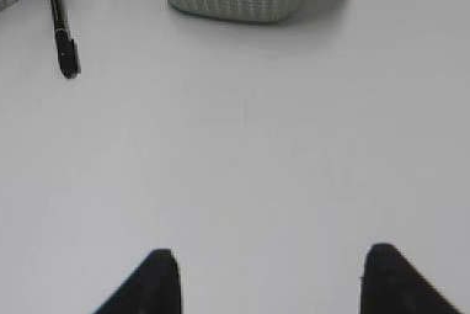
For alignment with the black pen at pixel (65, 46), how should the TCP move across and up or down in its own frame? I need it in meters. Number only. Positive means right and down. -0.161, 0.042
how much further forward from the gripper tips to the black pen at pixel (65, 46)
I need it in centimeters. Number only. 38.9
